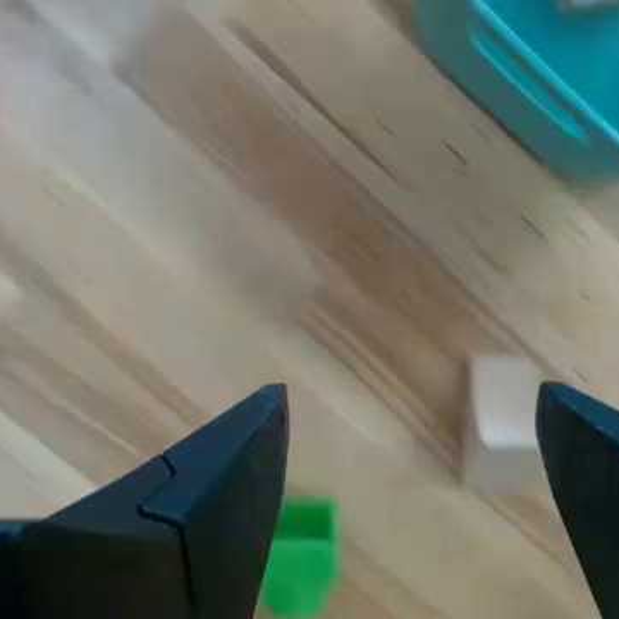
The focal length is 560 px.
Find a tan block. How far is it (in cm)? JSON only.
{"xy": [502, 422], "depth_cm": 22.1}
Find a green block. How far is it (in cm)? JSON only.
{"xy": [301, 549], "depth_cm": 20.3}
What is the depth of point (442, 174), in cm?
23.4
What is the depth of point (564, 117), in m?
0.176
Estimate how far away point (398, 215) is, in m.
0.233
